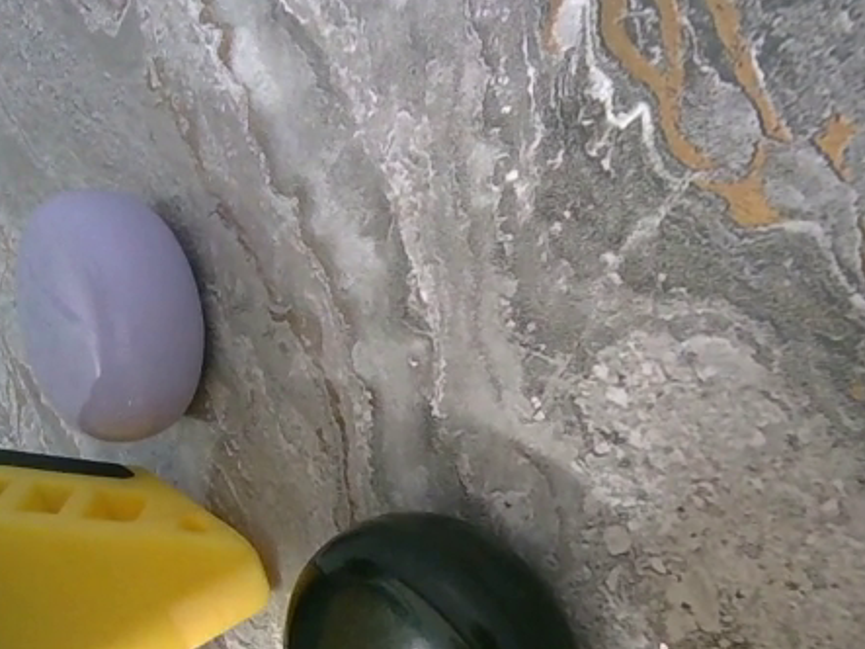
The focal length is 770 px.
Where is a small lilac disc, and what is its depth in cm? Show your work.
Pixel: (112, 321)
Opposite edges: (98, 193), (123, 440)
Size in pixels = √((123 - 98)² + (440 - 193)²) = 248 px
True size ≈ 4.7 cm
Distance = focal length × true size / size in pixels = 770 × 4.7 / 248 = 14.6 cm
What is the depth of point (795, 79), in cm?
7.6
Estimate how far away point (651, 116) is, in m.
0.086
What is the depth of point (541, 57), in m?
0.093
